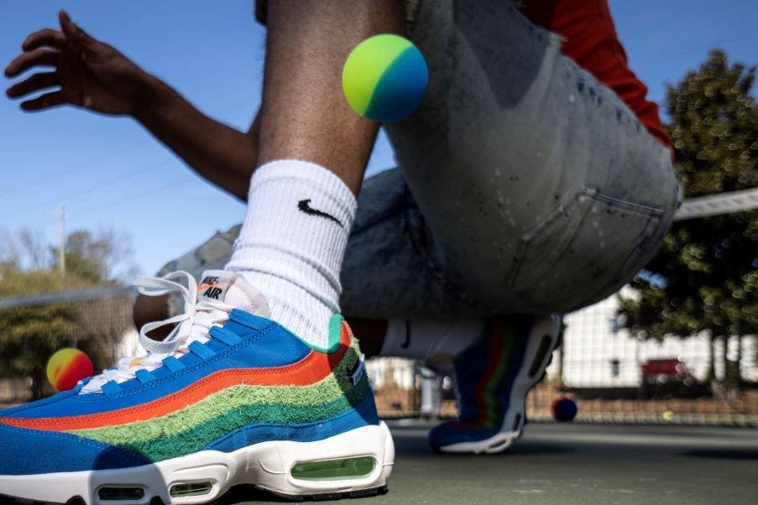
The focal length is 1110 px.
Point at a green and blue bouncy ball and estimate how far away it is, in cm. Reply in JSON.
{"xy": [384, 78], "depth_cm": 63.8}
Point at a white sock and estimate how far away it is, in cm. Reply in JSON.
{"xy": [296, 244], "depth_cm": 84.9}
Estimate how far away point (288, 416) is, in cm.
81.5
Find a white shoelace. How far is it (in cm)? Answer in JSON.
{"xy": [176, 337], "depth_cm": 81.8}
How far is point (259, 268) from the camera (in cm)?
84.4
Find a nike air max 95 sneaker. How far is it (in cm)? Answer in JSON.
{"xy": [191, 416], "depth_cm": 76.9}
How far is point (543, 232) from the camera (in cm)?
107.4
